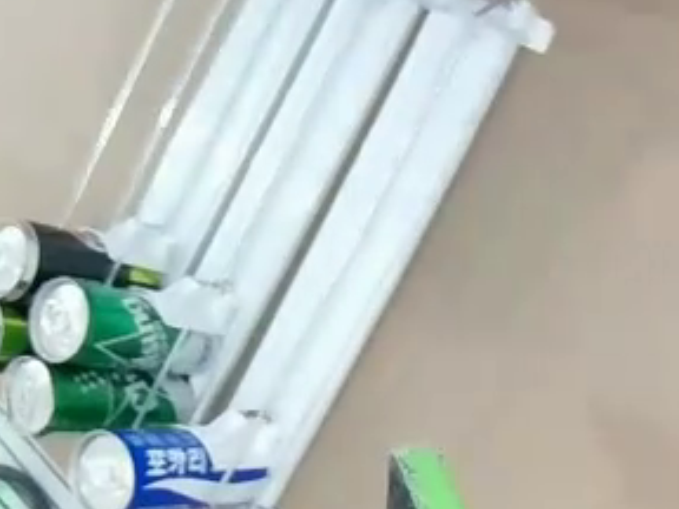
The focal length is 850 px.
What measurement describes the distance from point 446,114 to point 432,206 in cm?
5.9

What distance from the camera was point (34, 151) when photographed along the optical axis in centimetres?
74.7

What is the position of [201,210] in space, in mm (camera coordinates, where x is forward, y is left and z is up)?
(623, 101, 32)

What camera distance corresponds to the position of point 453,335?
521 millimetres

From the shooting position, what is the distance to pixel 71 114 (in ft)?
2.38

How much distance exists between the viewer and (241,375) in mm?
585

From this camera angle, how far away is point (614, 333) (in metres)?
0.47

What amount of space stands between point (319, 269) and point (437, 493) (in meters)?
0.44

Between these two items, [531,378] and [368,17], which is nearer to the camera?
[531,378]

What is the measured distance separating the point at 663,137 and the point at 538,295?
0.12 meters

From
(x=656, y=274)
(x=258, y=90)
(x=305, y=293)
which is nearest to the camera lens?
(x=656, y=274)

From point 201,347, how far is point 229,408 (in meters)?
0.05

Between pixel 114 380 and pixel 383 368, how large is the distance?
0.17m

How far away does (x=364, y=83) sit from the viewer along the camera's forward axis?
571mm

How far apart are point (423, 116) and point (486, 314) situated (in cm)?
13.3

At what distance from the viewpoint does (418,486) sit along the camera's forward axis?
0.13m

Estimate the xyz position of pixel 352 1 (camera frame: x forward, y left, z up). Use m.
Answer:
(0.585, -0.012, 0.177)

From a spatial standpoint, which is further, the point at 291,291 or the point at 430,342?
the point at 291,291

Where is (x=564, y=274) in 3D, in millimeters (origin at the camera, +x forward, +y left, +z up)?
(492, -132, -12)

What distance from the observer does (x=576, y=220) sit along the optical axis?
0.49 meters

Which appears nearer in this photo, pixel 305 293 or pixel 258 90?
pixel 305 293

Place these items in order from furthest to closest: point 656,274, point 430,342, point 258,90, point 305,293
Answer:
point 258,90 > point 305,293 > point 430,342 > point 656,274

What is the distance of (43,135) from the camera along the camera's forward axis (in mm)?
742
